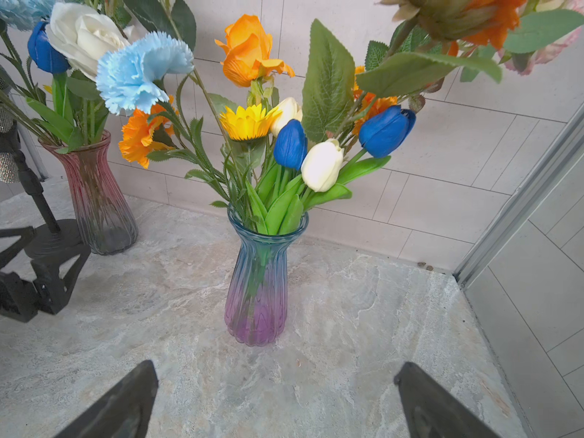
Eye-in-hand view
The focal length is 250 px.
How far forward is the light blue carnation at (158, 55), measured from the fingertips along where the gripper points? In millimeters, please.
Still 142 mm.
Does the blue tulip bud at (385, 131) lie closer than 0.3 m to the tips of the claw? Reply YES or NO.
YES
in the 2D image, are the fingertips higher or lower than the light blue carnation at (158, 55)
In the 2D image, the fingertips appear lower than the light blue carnation at (158, 55).
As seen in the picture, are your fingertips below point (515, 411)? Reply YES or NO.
NO.
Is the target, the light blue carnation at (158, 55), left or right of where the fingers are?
For the light blue carnation at (158, 55), it's left.
